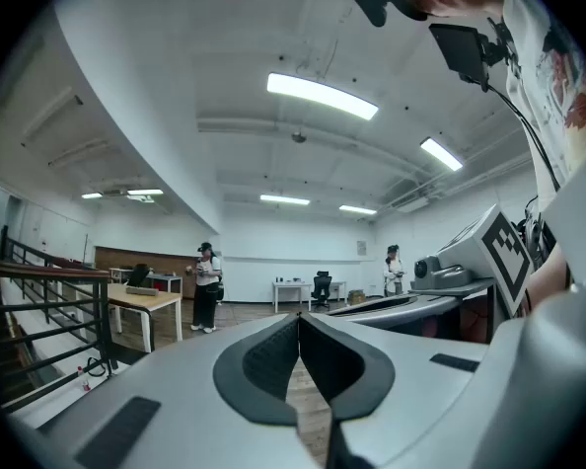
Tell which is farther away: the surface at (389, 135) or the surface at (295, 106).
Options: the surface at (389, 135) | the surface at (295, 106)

the surface at (389, 135)

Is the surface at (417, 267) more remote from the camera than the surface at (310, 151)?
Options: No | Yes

No

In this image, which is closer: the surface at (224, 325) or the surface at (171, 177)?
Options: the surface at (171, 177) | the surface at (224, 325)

the surface at (171, 177)

